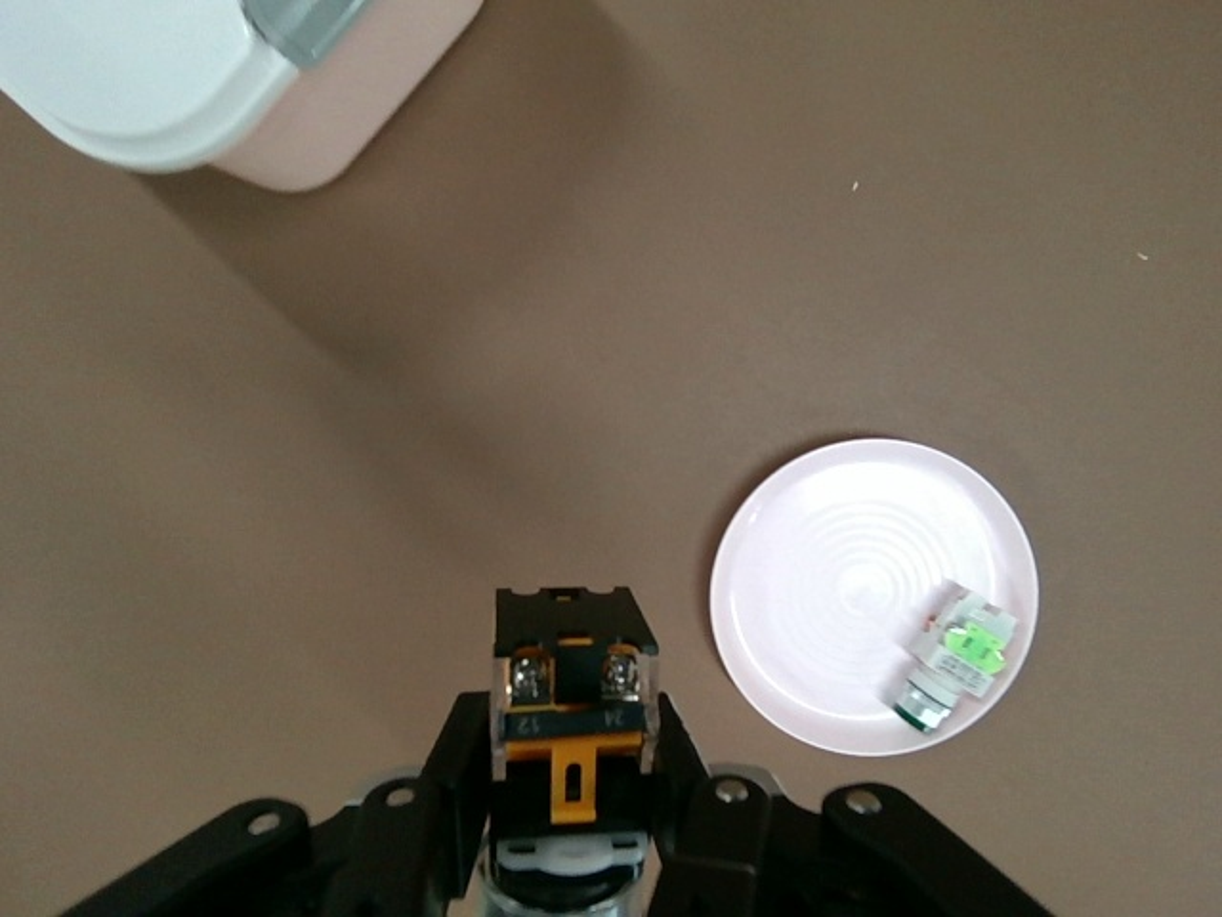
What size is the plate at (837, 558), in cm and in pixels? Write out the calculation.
True span ≈ 18.6 cm
Opposite edges: (711, 597), (1037, 597)
Span in the image = 1037 - 711 = 326 px
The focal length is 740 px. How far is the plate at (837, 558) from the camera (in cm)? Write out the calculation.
Distance from the camera = focal length * true span / span in the image = 740 * 18.6 / 326 = 42.2 cm
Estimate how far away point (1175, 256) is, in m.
0.414
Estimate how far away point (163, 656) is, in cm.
46.4
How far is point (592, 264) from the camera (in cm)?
43.2
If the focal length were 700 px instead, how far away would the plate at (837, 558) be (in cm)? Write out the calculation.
Distance from the camera = focal length * true span / span in the image = 700 * 18.6 / 326 = 39.9 cm
